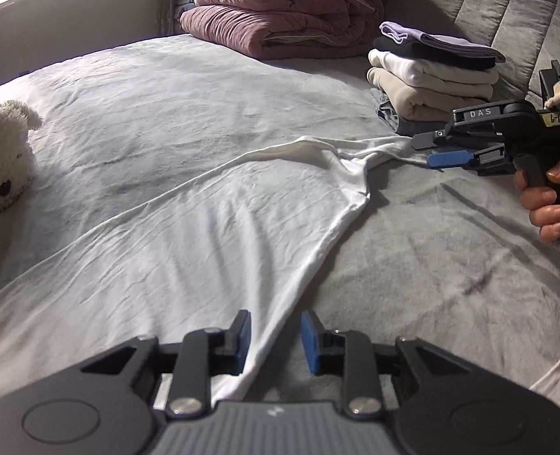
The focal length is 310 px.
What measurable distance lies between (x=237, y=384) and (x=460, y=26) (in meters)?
0.983

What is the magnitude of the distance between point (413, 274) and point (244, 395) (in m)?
0.153

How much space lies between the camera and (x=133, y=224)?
23.3 centimetres

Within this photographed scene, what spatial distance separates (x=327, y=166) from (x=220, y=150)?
0.393ft

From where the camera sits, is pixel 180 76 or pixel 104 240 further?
pixel 180 76

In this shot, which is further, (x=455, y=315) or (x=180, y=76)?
(x=180, y=76)

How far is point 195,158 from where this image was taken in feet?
1.034

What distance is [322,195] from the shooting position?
28.5 cm

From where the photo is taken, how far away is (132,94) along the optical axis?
0.473 m

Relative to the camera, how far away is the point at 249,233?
9.38 inches

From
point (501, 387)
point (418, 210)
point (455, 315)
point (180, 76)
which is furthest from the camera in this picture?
point (180, 76)

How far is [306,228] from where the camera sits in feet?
0.815

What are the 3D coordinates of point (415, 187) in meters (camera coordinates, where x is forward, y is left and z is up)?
(0.317, -0.151, 0.046)

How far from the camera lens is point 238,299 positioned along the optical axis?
19.3 cm

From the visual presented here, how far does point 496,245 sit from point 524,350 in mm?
122

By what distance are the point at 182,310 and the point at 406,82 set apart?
428 mm

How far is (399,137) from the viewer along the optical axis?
1.334 ft

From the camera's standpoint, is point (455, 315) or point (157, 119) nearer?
point (455, 315)

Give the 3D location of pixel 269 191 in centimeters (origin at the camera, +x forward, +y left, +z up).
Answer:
(28.1, 1.0, 3.3)

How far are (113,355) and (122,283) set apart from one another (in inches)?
4.93

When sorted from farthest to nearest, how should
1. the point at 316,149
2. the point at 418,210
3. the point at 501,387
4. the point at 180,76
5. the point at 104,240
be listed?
the point at 180,76 → the point at 316,149 → the point at 418,210 → the point at 104,240 → the point at 501,387

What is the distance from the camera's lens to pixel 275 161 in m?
0.323

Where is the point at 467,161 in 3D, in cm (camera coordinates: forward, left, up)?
(28.3, -20.4, 7.4)
